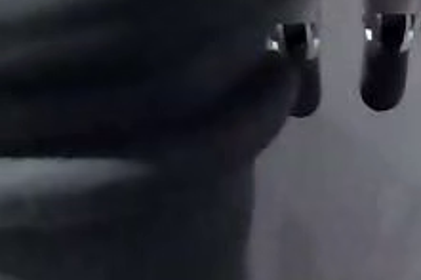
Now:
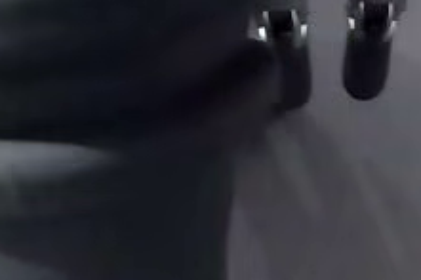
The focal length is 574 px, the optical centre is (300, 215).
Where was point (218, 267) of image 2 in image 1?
on the gripper
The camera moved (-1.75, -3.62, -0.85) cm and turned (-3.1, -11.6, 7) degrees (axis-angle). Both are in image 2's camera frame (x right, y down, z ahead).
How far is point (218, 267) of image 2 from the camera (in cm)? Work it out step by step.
In image 1: it moves with the camera, so can't triangulate
Estimated depth: about 6.3 cm
